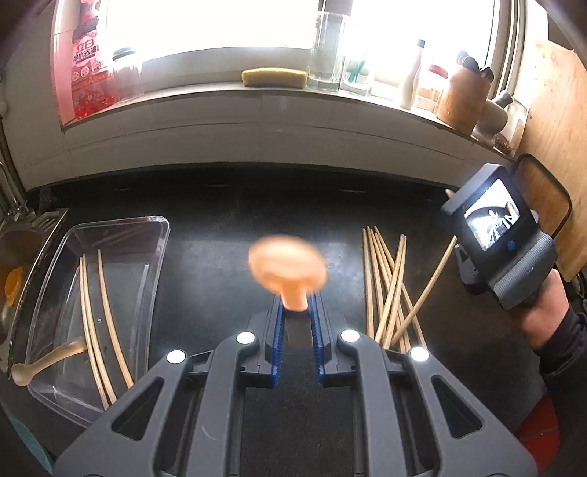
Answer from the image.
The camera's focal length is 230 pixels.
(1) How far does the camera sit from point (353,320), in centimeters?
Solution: Its depth is about 24.4cm.
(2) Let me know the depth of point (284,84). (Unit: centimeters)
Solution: Close to 29.6cm.
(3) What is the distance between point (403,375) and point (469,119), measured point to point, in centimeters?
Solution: Around 50.8cm, point to point.
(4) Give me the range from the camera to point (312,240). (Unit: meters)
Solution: Point (312,240) sits about 0.323m away.
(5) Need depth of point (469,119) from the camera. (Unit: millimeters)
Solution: 314mm.
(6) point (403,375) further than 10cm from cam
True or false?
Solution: False
